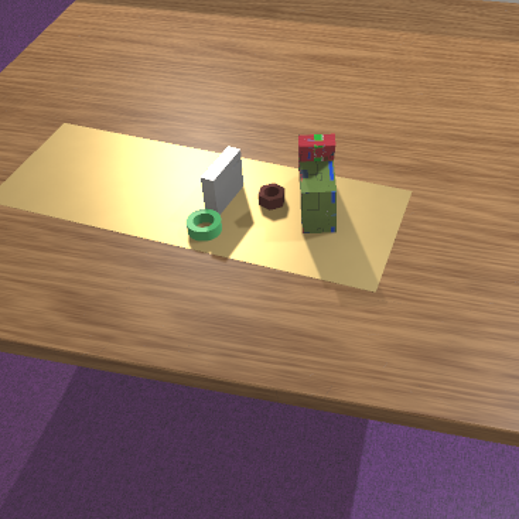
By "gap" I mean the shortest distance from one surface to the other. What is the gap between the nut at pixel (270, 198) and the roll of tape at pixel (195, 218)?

7 cm

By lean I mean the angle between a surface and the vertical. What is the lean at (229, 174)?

2 deg

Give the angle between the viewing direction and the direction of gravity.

45 deg

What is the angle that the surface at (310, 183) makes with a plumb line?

90 deg

